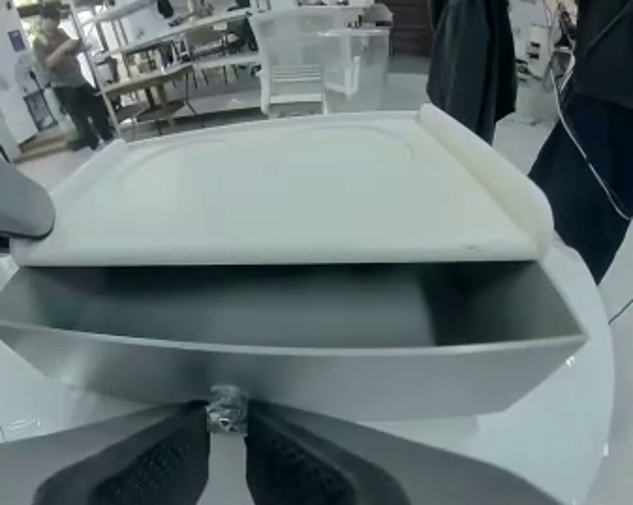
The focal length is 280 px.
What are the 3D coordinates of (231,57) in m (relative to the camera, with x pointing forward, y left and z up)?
(2.465, 0.726, 1.975)

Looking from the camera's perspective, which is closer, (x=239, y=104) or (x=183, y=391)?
(x=183, y=391)

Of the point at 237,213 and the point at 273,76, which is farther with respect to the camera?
the point at 273,76

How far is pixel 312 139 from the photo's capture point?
0.553ft

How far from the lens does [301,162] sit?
0.146 m

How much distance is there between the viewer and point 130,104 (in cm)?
290.3

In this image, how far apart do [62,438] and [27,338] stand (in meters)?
0.070

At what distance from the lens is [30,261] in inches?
3.80

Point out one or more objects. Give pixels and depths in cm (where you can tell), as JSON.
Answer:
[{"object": "drawer", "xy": [282, 359]}, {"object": "small metallic knob", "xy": [228, 413], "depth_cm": 9.3}]

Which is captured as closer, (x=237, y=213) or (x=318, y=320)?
(x=237, y=213)

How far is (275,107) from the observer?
1.520 m

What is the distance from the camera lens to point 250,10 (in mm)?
2061

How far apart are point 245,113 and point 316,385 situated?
3.141 metres

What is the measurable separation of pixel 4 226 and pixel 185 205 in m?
0.085

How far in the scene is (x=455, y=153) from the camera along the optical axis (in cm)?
15.4

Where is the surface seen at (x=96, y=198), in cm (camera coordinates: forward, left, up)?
(12.9, 12.3, 3.4)

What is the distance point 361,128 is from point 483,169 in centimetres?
7.9

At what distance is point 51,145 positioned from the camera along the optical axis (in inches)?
115.75
